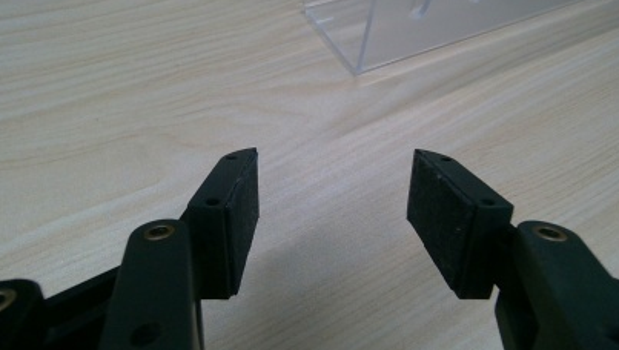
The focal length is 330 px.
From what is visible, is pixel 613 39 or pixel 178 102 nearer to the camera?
pixel 178 102

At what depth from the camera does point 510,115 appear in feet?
0.57

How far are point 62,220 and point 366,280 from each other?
4.65 inches

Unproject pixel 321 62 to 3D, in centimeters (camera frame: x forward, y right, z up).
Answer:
(18.6, 0.7, 6.3)

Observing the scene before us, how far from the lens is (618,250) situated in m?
0.14

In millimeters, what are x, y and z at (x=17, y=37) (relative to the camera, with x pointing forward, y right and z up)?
(177, -155, 73)

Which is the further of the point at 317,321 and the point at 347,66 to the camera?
the point at 347,66

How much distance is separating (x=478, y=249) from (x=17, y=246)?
15.2 cm

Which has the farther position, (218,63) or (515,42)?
(515,42)

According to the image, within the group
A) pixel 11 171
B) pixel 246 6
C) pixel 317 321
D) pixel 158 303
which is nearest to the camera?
pixel 158 303

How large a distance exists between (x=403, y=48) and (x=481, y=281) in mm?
140

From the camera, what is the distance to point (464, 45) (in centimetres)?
20.2

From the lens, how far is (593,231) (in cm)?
14.2

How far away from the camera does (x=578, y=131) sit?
17.2 centimetres

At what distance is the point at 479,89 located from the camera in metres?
0.18

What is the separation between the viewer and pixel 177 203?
0.13m

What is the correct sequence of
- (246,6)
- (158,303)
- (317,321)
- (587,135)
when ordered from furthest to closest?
(246,6), (587,135), (317,321), (158,303)

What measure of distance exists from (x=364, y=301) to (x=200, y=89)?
0.412ft

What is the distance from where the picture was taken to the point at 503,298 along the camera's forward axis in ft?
0.24

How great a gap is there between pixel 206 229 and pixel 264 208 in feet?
0.20

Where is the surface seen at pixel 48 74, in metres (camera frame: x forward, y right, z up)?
(0.166, -0.130, 0.050)

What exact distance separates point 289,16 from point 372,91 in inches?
3.02

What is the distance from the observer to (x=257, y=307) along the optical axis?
116 millimetres
